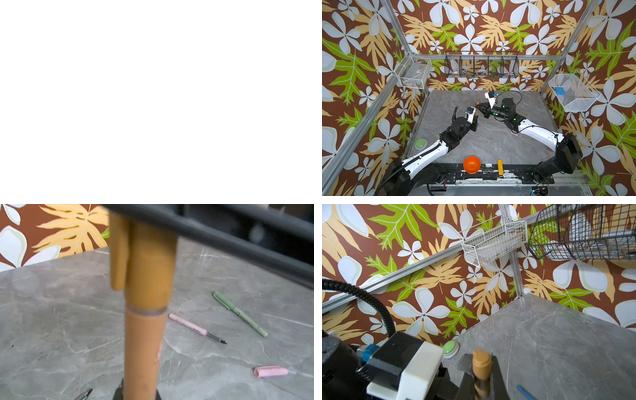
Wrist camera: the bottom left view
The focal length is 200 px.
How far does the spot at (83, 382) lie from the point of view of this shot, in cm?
About 32.2 centimeters from the camera.
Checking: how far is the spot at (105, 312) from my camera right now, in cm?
I'd estimate 42.4 centimeters.
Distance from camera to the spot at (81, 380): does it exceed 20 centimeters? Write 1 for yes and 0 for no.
1
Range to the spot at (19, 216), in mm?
410 millimeters.
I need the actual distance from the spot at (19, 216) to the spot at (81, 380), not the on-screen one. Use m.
roughly 0.367 meters
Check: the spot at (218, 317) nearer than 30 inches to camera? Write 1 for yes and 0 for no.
1
